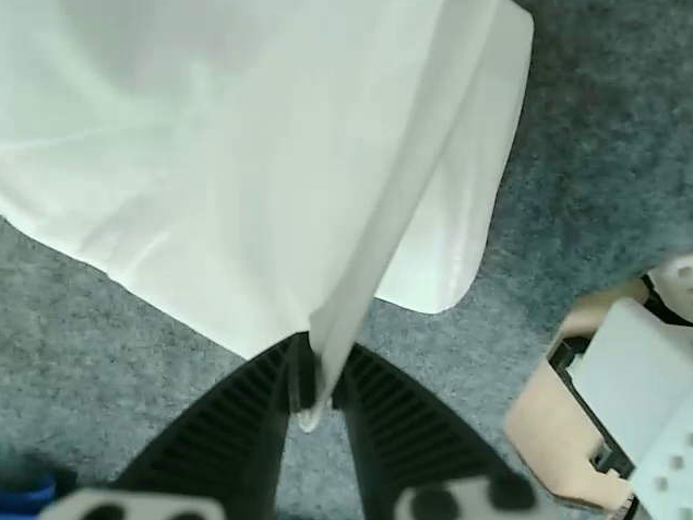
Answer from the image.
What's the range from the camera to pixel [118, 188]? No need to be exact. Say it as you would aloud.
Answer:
seven inches
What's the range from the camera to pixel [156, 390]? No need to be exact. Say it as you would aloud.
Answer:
nine inches
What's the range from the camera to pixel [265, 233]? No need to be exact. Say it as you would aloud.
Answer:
seven inches
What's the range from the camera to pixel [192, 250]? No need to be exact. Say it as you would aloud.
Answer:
eight inches
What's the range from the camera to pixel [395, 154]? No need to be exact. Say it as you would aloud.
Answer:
seven inches
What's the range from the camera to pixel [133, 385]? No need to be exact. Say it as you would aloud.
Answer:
eight inches
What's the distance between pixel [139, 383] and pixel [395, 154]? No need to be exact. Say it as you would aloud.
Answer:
six inches
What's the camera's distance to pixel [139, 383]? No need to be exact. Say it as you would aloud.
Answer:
eight inches
